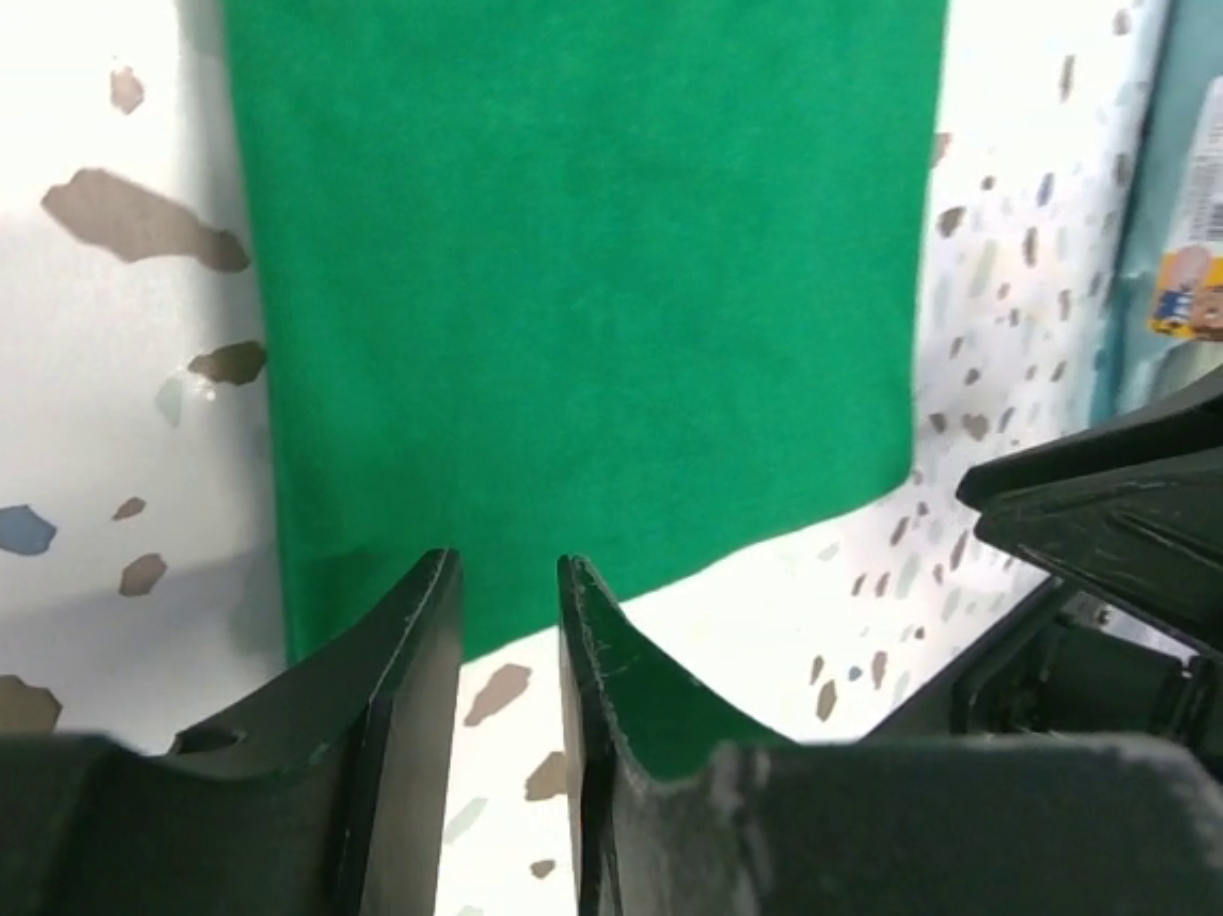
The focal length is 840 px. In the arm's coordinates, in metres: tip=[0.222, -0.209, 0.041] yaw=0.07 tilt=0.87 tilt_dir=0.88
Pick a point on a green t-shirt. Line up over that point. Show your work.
Green t-shirt: at (590, 165)
Spot straight below the gripper: (419, 519)
Offset right in the image ≈ 0.044 m
Offset up in the image ≈ 0.071 m
Image right, in the arm's axes = (cos(yaw), sin(yaw)) = (cos(0.07), sin(0.07)) = (0.998, 0.070)
Image up, in the arm's axes = (-sin(yaw), cos(yaw)) = (-0.070, 0.998)
Move = offset right * image right + offset up * image up = 0.044 * (0.998, 0.070) + 0.071 * (-0.070, 0.998) = (0.039, 0.074) m
Target = tip + move = (0.222, -0.209) + (0.039, 0.074) = (0.261, -0.135) m
Length of the move = sqrt(0.039^2 + 0.074^2) = 0.084 m
Lined up before moving (within 0.02 m)? 0.084 >= 0.02, so no
